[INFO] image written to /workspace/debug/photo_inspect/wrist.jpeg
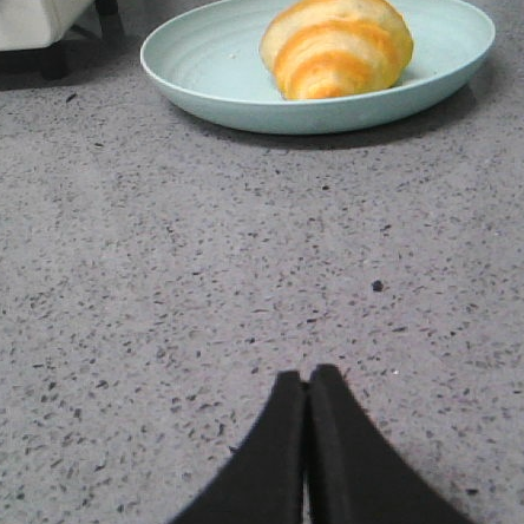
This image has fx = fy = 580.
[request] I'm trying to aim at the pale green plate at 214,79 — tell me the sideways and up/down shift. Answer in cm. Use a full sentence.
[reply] Aligning the claw with the pale green plate at 214,79 in the tool frame takes 5.6cm to the left and 4.7cm up.
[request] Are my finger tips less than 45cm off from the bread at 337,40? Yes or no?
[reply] Yes
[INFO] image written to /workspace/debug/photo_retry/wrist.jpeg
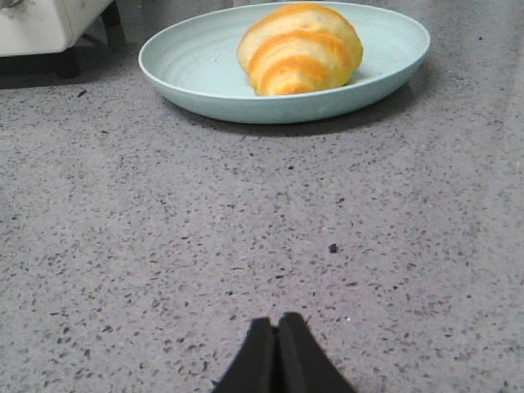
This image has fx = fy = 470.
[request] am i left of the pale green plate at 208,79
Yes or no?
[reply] No
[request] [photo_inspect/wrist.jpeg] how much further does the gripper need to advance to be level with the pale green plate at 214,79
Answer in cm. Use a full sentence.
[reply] Ignoring sideways offset, the pale green plate at 214,79 is ahead of the fingertips along the gripper's pointing direction by 27.1cm.
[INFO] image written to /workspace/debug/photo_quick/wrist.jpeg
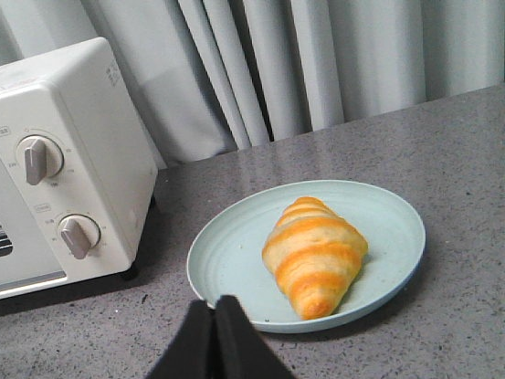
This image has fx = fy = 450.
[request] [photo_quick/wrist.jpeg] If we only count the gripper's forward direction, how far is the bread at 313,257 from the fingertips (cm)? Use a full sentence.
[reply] For the fingertips to be even with the bread at 313,257, the arm must advance 20.1cm.
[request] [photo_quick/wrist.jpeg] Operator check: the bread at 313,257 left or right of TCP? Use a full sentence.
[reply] Relative to the gripper, the bread at 313,257 is on the right.
